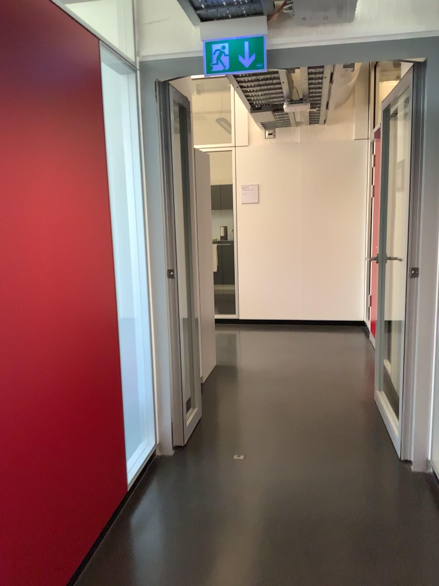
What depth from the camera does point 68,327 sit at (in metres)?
1.82

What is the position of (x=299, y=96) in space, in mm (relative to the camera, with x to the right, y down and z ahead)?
(619, -1525, 3811)

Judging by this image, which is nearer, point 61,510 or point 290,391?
point 61,510

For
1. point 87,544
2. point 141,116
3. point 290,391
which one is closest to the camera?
point 87,544

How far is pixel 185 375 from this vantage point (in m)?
3.15

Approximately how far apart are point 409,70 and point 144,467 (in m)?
2.49

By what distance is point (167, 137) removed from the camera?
2.71 meters

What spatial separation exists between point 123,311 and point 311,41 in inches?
64.5

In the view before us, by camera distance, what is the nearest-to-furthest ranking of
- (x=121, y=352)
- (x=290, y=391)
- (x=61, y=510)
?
(x=61, y=510) → (x=121, y=352) → (x=290, y=391)

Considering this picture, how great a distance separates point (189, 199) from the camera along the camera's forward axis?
3.28m

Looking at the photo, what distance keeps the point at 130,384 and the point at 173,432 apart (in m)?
0.61

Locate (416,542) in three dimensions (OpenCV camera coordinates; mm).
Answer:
(833, 1068, 2074)

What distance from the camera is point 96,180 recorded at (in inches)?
80.6

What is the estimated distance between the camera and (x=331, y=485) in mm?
2496

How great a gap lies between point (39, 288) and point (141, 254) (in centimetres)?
109

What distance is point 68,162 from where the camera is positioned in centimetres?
181

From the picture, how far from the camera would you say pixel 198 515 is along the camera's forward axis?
7.49 ft

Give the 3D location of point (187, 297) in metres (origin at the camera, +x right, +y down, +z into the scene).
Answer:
(-0.21, 0.04, 3.17)

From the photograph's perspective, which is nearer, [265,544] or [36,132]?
[36,132]

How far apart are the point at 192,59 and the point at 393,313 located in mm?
1702

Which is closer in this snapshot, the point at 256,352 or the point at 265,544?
the point at 265,544

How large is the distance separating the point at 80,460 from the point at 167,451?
1.02 metres

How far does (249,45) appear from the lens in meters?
2.38
